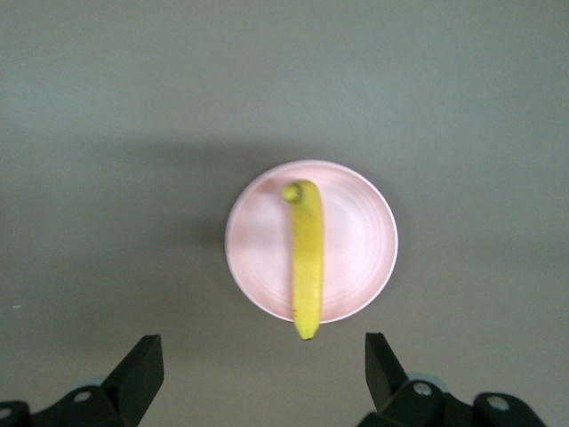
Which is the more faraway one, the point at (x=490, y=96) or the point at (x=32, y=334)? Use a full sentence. For the point at (x=490, y=96) versus the point at (x=32, y=334), the deeper object is the point at (x=32, y=334).
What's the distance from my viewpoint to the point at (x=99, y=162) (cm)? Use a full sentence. The picture puts the point at (x=99, y=162) at a depth of 41.2 cm.
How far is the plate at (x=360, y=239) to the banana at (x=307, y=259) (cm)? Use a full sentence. The distance separating the plate at (x=360, y=239) and the banana at (x=307, y=259) is roughly 7.4 cm.
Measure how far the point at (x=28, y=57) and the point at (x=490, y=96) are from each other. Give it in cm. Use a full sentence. Between the point at (x=28, y=57) and the point at (x=490, y=96), the distance is 52.2 cm.
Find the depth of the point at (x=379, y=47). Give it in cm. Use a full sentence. Measured from the camera, the point at (x=379, y=47) is 37.1 cm away.
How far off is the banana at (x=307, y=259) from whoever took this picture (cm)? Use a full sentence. From the viewpoint of this photo, the banana at (x=307, y=259) is 37.7 cm away.
